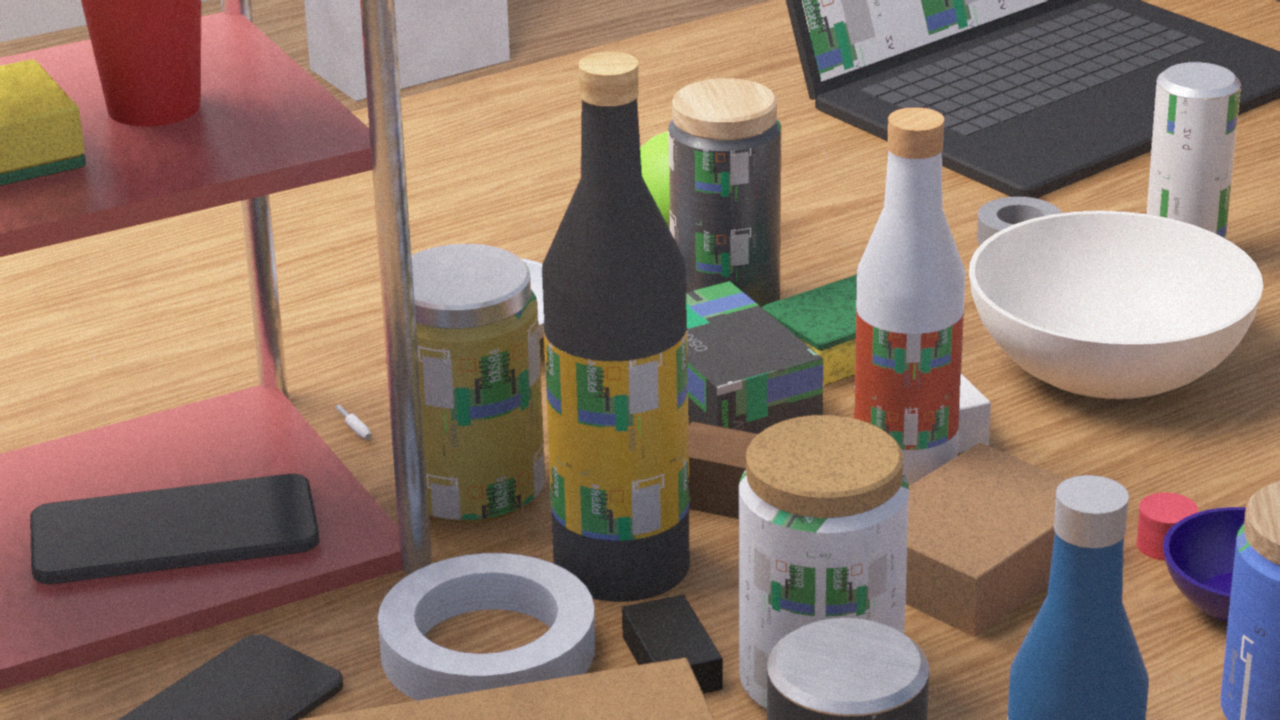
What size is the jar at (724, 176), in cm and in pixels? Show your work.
Real span ≈ 12.8 cm
Edges: (724, 282), (725, 78)
Span in pixels = √((725 - 724)² + (282 - 78)²) = 204 px
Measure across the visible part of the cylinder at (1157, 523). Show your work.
Real span ≈ 3.8 cm
Edges: (1139, 550), (1177, 494)
Span in pixels = √((1177 - 1139)² + (550 - 494)²) = 68 px
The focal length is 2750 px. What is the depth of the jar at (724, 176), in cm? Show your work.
Depth = focal length · real span / span in pixels = 2750 · 12.8 / 204 = 172.5 cm
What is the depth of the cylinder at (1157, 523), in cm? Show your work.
Depth = focal length · real span / span in pixels = 2750 · 3.8 / 68 = 153.7 cm
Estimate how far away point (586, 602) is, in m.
1.458
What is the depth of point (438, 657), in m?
1.416
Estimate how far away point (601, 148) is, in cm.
139.4
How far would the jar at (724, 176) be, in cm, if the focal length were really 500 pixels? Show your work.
Depth = focal length · real span / span in pixels = 500 · 12.8 / 204 = 31.4 cm
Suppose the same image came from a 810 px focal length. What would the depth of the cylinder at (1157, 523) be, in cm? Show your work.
Depth = focal length · real span / span in pixels = 810 · 3.8 / 68 = 45.3 cm
